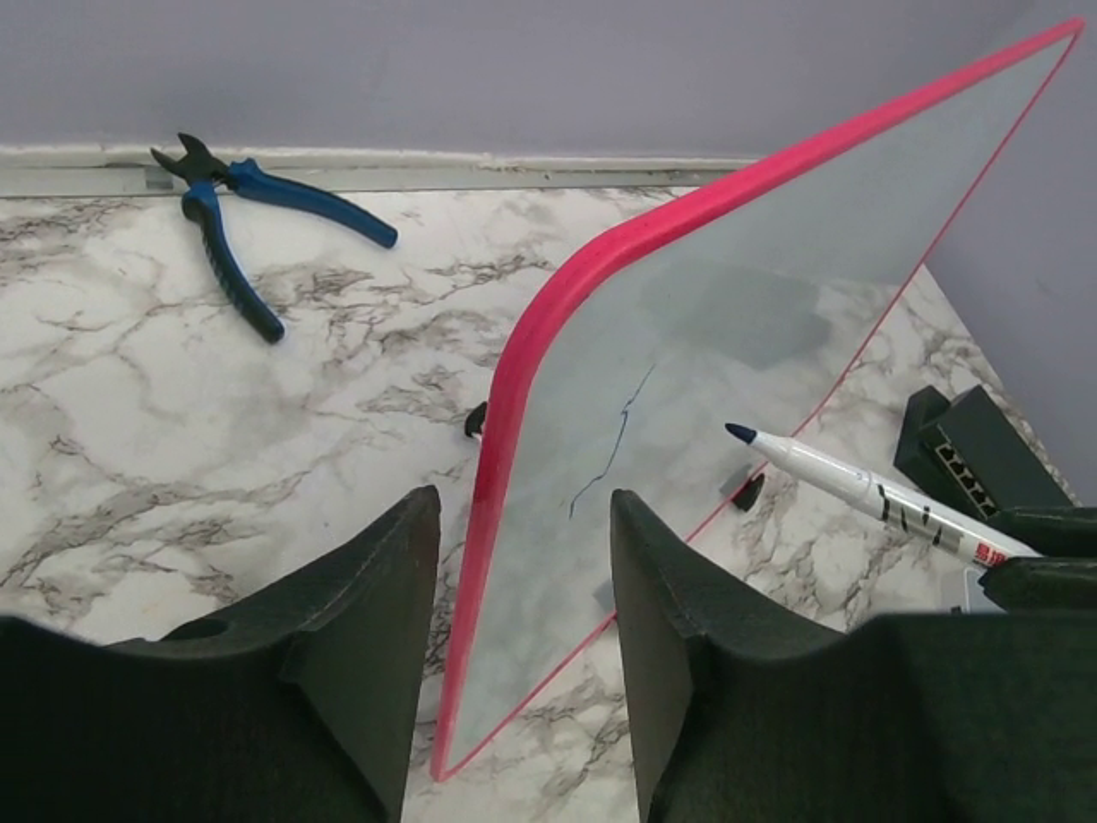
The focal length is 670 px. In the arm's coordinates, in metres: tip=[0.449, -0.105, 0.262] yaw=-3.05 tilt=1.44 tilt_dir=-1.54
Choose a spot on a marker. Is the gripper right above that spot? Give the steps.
Marker: pixel (875, 496)
Going straight down, the gripper lands at: (513, 515)
Gap right in the image: about 0.077 m
Gap up in the image: about 0.004 m
Image right, in the arm's axes = (cos(yaw), sin(yaw)) = (cos(-3.05), sin(-3.05)) = (-0.996, -0.091)
Image up, in the arm's axes = (-sin(yaw), cos(yaw)) = (0.091, -0.996)
Move = gap right * image right + gap up * image up = 0.077 * (-0.996, -0.091) + 0.004 * (0.091, -0.996) = (-0.076, -0.011) m
New position = tip + move = (0.449, -0.105) + (-0.076, -0.011) = (0.373, -0.116) m
Length of the move = sqrt((-0.076)^2 + (-0.011)^2) = 0.077 m
Lined up (within 0.02 m)? 0.077 >= 0.02, so no
